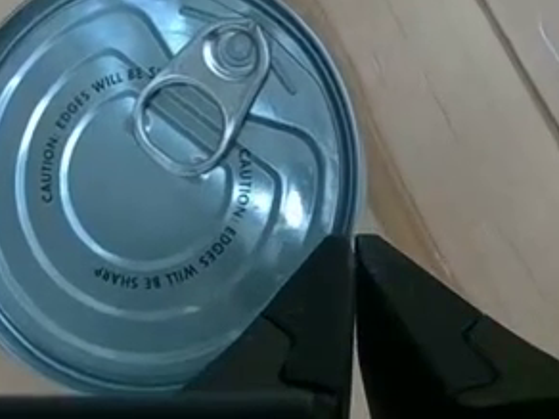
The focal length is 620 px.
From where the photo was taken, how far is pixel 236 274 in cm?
12.3

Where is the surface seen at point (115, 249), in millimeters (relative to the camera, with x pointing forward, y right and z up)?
(124, -32, -8)

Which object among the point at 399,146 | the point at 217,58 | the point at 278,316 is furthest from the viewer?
the point at 399,146

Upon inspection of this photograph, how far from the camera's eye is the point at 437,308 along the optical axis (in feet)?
0.252

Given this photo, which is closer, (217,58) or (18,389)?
(217,58)

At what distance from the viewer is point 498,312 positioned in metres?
0.138

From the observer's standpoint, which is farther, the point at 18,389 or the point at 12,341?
the point at 18,389

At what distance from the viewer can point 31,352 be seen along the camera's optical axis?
12.3 cm

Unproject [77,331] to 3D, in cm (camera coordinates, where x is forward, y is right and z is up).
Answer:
(12.4, -3.9, -2.3)

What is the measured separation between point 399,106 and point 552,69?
3.5cm

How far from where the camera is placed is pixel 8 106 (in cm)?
12.4

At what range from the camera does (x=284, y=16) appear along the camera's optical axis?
0.397ft

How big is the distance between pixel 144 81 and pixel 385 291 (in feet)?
0.221

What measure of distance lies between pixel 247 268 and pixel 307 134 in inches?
1.13

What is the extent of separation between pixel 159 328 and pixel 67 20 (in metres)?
0.063

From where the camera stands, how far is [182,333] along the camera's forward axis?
123 mm

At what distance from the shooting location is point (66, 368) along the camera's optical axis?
12.4cm

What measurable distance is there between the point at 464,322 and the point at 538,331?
0.073 meters

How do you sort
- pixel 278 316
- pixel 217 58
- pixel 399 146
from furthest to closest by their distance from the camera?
pixel 399 146 → pixel 217 58 → pixel 278 316

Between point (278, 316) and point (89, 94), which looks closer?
point (278, 316)

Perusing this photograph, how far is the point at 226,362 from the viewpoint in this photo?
0.216 ft

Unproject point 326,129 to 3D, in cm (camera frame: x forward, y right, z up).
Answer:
(12.3, 0.9, 1.6)

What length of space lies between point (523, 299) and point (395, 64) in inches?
2.37
